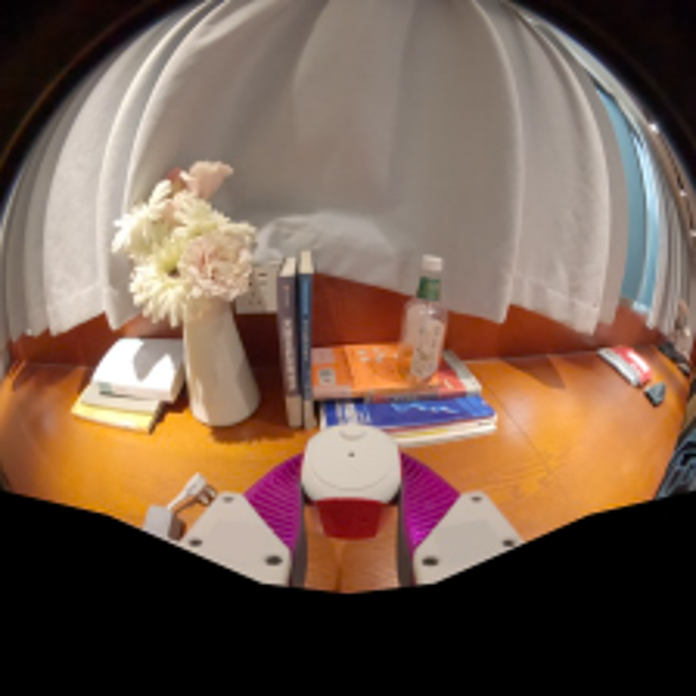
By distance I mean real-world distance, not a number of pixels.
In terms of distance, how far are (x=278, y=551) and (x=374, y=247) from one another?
46.7 cm

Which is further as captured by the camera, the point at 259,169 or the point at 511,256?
the point at 259,169

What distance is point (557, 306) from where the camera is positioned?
447mm

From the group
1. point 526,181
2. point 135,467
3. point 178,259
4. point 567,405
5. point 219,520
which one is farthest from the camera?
point 567,405

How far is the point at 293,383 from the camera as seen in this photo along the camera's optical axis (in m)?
0.372

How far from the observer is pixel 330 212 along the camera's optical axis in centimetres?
44.5

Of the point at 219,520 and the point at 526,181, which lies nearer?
the point at 219,520

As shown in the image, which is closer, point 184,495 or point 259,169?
point 184,495

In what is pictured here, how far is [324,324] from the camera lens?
524 mm

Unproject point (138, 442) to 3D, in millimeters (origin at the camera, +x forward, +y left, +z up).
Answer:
(331, 356, -162)

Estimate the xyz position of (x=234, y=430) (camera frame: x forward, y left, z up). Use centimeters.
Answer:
(39.5, 18.3, -13.3)

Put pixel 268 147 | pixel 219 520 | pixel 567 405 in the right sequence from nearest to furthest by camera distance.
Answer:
pixel 219 520 < pixel 268 147 < pixel 567 405

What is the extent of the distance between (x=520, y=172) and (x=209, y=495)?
63.0 centimetres

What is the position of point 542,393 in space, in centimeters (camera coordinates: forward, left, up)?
(49.4, -43.8, -10.4)

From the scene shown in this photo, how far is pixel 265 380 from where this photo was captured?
51.7cm

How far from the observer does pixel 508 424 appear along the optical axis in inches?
16.47

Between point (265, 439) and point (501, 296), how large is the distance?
17.04 inches

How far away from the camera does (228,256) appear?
0.859 feet

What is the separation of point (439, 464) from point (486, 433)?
0.115 metres

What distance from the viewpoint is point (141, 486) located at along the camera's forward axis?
263 millimetres

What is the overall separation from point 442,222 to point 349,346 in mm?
293

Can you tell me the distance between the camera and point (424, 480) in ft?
0.375

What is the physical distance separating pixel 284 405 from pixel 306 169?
0.414 meters
